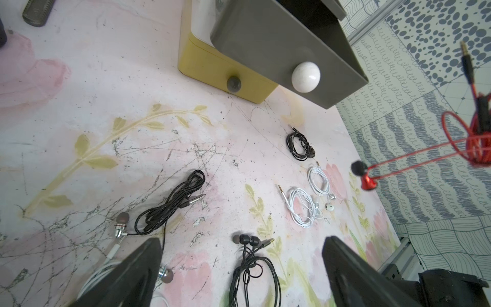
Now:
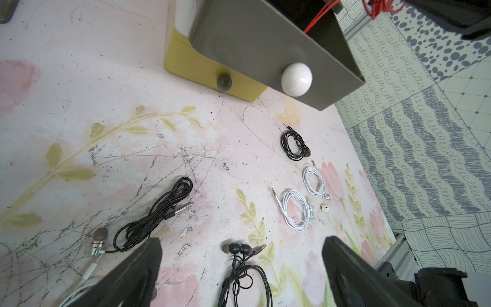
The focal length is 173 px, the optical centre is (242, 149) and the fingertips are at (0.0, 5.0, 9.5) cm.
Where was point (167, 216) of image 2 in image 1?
[182, 205]
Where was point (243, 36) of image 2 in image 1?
[260, 37]
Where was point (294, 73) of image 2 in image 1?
[304, 71]
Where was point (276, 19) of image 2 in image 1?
[288, 21]
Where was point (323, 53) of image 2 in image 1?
[330, 52]
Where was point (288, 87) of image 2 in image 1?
[298, 83]
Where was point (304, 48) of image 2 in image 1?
[312, 48]
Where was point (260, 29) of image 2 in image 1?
[275, 30]
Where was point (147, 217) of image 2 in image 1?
[165, 205]
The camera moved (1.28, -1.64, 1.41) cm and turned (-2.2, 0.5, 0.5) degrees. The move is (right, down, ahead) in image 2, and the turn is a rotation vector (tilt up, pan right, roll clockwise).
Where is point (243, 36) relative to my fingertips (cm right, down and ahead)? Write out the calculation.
Same point in image 1: (260, 37)
Lens distortion: small
Without the rotation = (260, 37) rotated by (2.2, -0.5, -0.5) degrees = (258, 27)
Parallax in x = 258 - 243 = 15 px
Pixels from centre = 258 - 242 = 16 px
Depth = (focal length × move right - pixels from centre × move ahead) / parallax = (173 × 1.28 - 16 × 1.41) / 15 = (221.44 - 22.56) / 15 = 198.88 / 15 = 13.3 cm
Right of the camera ≈ 0.1 cm
Down from the camera ≈ -8.2 cm
Offset = (right, down, depth) - fingertips = (0.1, -8.2, 13.3) - (0.0, 5.0, 9.5) = (0.1, -13.2, 3.8) cm
Between the fingers? no
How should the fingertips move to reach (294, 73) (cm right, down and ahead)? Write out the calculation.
Same point in image 1: (304, 71)
Lens distortion: small
Without the rotation = (304, 71) rotated by (2.2, -0.5, -0.5) degrees = (303, 63)
Parallax in y = 63 - 73 = -10 px
Pixels from centre = 63 - 149 = -86 px
Depth = (focal length × move down - pixels from centre × move ahead) / parallax = (173 × (-1.64) - (-86) × 1.41) / (-10) = (-283.72 - (-121.26)) / (-10) = -162.46 / (-10) = 16.2 cm
Right of the camera ≈ 5.0 cm
Down from the camera ≈ -6.7 cm
Offset = (right, down, depth) - fingertips = (5.0, -6.7, 16.2) - (0.0, 5.0, 9.5) = (5.0, -11.7, 6.7) cm
Between the fingers? no
